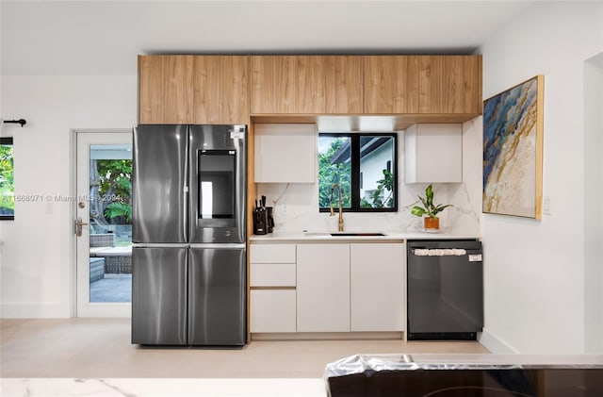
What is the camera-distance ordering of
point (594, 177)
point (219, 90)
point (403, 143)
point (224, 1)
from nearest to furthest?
point (594, 177), point (224, 1), point (219, 90), point (403, 143)

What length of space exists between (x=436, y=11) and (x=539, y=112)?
0.97 m

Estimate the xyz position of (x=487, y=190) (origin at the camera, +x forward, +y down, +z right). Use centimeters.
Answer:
(311, -6, 150)

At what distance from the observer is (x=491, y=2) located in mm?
2559

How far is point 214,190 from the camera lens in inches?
126

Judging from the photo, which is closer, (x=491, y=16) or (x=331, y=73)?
(x=491, y=16)

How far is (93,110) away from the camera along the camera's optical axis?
4.09 meters

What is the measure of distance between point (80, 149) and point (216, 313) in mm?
2444

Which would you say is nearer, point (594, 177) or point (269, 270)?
point (594, 177)

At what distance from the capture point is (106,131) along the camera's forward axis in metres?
4.14

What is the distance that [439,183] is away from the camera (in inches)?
155

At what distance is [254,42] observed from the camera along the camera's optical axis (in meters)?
3.20

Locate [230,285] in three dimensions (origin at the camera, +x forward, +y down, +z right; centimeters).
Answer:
(320, 72, -59)

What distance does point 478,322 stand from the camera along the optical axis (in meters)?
3.28

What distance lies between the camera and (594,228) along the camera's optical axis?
6.99ft

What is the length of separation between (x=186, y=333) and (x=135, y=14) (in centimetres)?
247

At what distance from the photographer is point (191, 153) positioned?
320 cm

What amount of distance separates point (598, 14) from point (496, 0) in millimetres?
686

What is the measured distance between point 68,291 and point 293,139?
288 centimetres

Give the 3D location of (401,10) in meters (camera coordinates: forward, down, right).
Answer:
(2.68, -1.30, 0.69)

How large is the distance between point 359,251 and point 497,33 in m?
2.06

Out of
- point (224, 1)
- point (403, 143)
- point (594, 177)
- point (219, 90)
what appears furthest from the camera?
point (403, 143)

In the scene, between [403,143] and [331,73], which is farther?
[403,143]
